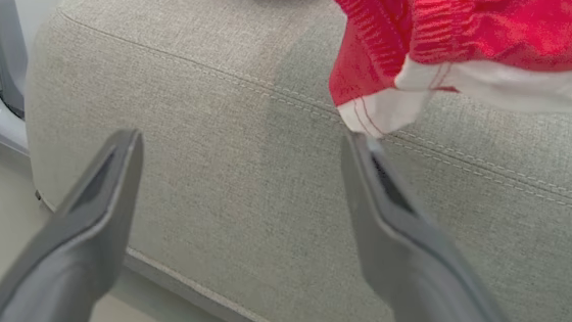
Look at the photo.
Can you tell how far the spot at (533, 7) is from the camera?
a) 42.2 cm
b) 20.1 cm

b

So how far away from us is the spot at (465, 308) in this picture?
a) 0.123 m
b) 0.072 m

b

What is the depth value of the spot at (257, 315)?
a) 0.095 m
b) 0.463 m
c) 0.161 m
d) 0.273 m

b

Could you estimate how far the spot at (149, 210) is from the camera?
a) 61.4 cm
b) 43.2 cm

b

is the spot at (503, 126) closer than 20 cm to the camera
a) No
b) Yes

a

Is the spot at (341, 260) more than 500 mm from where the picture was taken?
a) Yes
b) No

b

